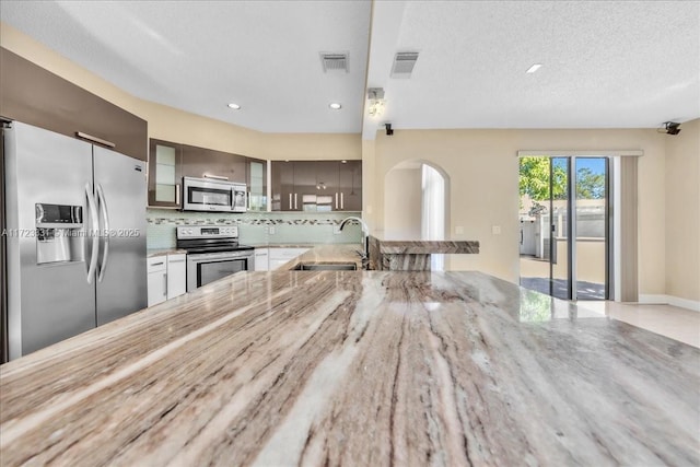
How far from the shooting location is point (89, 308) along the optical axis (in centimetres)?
187

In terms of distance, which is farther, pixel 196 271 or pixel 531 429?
pixel 196 271

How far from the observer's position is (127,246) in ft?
7.25

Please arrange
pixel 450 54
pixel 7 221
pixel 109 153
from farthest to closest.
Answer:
1. pixel 450 54
2. pixel 109 153
3. pixel 7 221

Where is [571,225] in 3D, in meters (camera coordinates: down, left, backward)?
(-0.11, -3.18, -4.46)

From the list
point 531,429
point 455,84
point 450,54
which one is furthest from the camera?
point 455,84

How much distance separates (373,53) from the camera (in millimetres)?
2082

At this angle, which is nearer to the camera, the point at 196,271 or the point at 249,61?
the point at 249,61

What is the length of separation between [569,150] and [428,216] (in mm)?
2428

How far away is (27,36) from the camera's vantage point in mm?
2246

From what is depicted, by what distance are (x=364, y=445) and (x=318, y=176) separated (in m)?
4.22

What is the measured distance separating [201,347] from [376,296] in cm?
53

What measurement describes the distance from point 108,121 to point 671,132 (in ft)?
20.3

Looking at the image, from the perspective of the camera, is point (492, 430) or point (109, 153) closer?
point (492, 430)

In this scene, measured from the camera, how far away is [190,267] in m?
3.38

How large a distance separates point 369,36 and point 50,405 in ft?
7.98

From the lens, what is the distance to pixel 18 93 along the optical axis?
1626mm

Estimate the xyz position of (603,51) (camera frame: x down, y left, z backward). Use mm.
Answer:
(-1400, -1952, -2393)

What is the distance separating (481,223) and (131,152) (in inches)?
159

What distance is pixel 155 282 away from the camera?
3010mm

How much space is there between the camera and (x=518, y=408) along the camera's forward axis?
0.35 m

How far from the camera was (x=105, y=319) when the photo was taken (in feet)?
6.57

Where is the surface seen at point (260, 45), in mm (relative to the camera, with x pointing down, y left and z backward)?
(-1410, 668, -2326)
